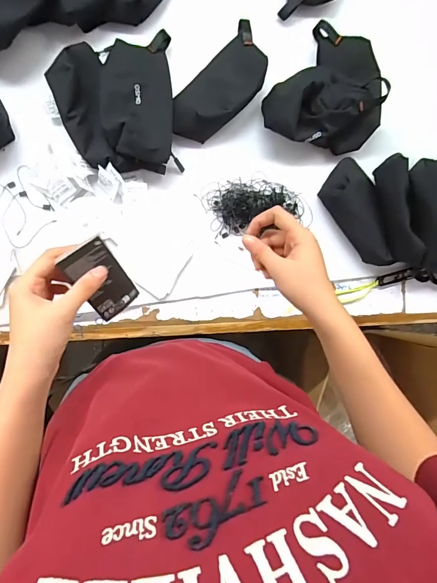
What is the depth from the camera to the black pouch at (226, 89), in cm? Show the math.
Edges: (256, 46), (180, 136)
True span across the view ≈ 18.7 cm
Span in the image = sqrt((256 - 180)^2 + (136 - 46)^2) = 118 px
Focal length ≈ 350 px
Distance = focal length * true span / span in the image = 350 * 18.7 / 118 = 55.5 cm
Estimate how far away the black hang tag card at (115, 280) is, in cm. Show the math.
Edges: (73, 250), (118, 314)
True span across the view ≈ 8.0 cm
Span in the image = sqrt((118 - 73)^2 + (314 - 250)^2) = 78 px
Distance = focal length * true span / span in the image = 350 * 8.0 / 78 = 35.9 cm
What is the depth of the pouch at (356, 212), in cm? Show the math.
Edges: (331, 171), (395, 262)
True span across the view ≈ 18.6 cm
Span in the image = sqrt((395 - 331)^2 + (262 - 171)^2) = 111 px
Distance = focal length * true span / span in the image = 350 * 18.6 / 111 = 58.6 cm
